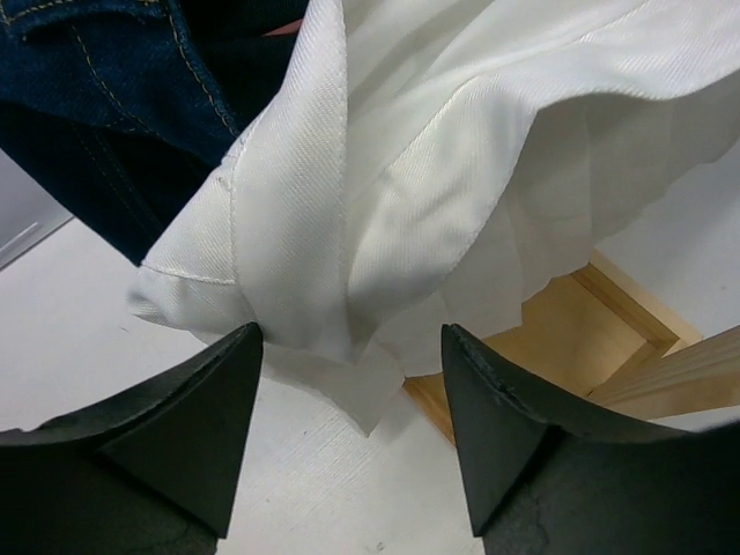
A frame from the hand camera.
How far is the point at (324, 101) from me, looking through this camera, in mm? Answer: 105 millimeters
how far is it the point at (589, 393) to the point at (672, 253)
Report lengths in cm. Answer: 18.6 centimeters
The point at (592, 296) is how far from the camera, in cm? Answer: 48.3 centimeters
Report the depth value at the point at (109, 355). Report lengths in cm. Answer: 53.5 centimeters
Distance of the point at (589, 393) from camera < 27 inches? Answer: yes
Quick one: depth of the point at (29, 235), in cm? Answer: 61.8 centimeters
